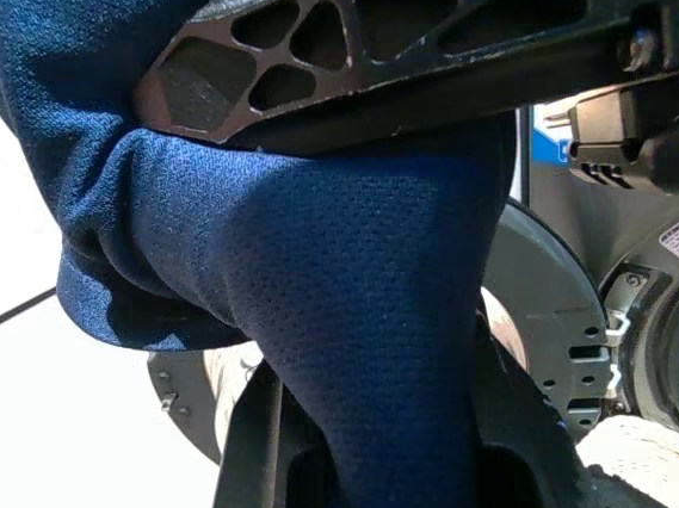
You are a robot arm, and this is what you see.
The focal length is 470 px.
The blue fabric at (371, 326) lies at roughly 6.7 centimetres from the camera.
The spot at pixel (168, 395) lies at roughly 46.1 centimetres from the camera.
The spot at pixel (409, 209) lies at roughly 6.8 centimetres from the camera.
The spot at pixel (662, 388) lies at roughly 42.9 centimetres from the camera.
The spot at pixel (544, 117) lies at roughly 36.5 centimetres from the camera.
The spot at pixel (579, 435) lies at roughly 43.1 centimetres from the camera.
